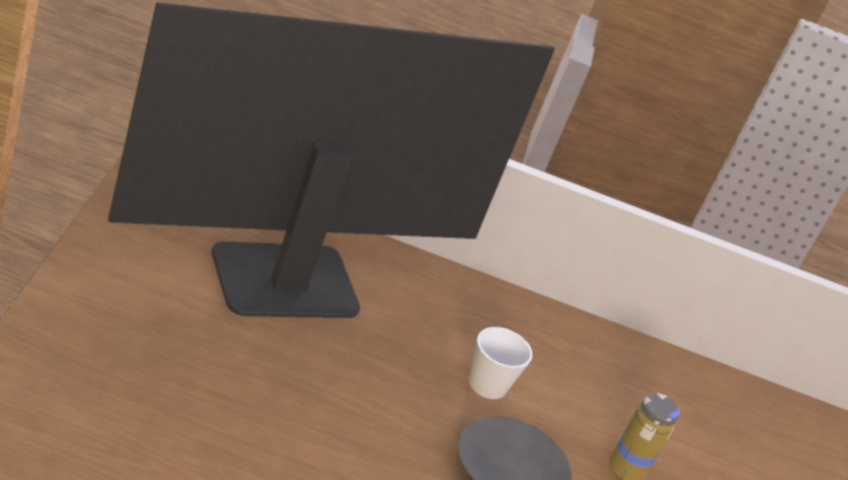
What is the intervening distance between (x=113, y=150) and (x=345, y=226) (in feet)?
4.769

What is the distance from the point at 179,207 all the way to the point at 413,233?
1.281 ft

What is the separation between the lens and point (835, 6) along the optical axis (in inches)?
225.34

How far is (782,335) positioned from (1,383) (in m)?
1.274

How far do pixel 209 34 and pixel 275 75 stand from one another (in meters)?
0.121

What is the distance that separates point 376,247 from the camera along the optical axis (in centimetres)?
244.9

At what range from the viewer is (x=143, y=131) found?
6.648 feet

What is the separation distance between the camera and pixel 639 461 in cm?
215.0

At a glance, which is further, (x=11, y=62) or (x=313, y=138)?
(x=11, y=62)

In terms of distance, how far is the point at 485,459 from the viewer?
2.120 m

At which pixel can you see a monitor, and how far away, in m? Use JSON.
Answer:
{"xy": [316, 142], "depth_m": 2.130}

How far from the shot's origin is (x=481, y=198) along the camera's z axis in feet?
7.573

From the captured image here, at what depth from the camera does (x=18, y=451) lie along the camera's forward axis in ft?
6.143

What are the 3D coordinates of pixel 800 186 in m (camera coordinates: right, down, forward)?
(0.950, -0.135, 3.642)

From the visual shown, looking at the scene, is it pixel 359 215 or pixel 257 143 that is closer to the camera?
pixel 257 143

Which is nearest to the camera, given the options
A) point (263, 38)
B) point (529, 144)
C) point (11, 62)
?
point (263, 38)

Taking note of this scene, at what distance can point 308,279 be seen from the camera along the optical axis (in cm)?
227.4

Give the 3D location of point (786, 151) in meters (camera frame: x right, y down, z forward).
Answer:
(0.904, -0.221, 3.596)
